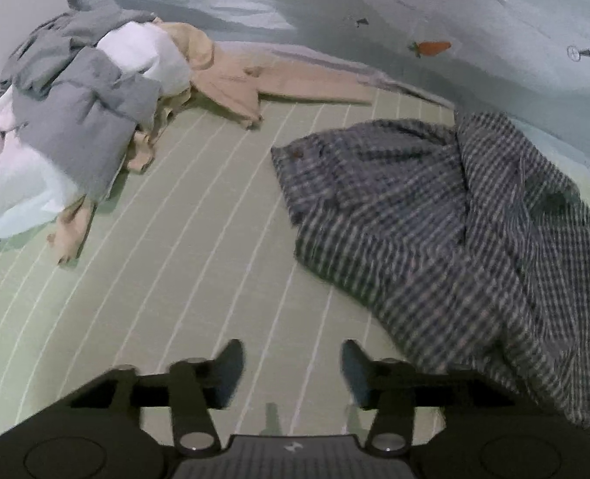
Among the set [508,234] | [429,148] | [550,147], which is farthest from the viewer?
[550,147]

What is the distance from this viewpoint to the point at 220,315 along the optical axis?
257 mm

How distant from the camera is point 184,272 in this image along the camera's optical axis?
0.28 meters

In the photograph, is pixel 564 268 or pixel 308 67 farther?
pixel 308 67

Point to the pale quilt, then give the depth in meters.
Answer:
(445, 11), 0.368 meters

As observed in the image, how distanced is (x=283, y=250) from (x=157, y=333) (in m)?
0.14

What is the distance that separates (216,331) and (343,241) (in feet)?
0.43

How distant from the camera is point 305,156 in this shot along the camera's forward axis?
1.139ft

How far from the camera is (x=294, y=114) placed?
0.44 meters

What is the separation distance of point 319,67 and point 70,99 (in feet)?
1.36

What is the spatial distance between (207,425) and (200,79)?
450 millimetres

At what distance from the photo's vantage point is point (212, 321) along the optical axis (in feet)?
0.83

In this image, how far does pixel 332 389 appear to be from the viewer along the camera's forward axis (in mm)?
228

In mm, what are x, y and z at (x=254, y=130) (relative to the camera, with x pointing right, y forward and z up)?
(-53, 407, 144)

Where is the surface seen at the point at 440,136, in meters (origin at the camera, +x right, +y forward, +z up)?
(0.214, 0.429, 0.156)

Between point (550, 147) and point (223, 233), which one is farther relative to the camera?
point (550, 147)

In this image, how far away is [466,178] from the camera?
0.36m

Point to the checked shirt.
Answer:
[458,233]

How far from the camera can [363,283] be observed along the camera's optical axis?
269 mm
